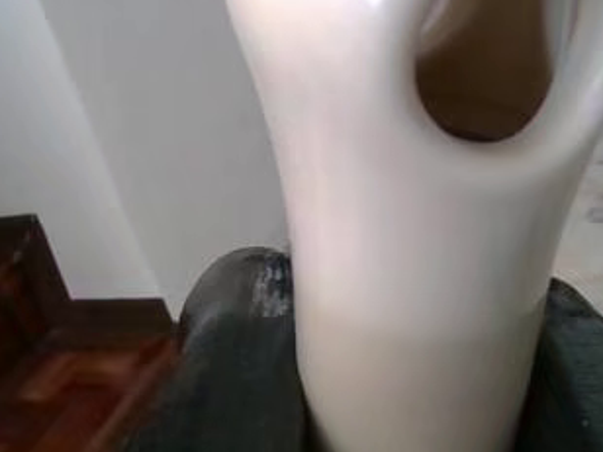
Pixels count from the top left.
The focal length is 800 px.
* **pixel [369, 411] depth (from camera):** 2.5 in.
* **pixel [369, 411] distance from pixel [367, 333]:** 0.3 in.
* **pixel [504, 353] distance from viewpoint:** 2.4 in.
